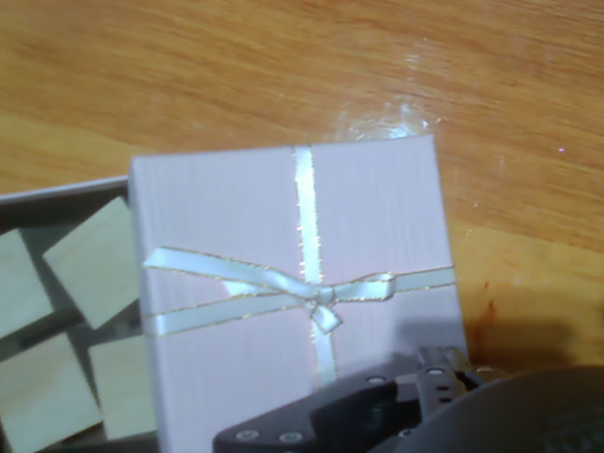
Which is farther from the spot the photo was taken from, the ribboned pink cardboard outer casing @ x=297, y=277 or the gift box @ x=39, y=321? It's the gift box.
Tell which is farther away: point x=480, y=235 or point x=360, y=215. Point x=480, y=235 is further.
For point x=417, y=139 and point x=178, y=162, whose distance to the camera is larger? It would be point x=417, y=139.
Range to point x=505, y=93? About 319 mm.
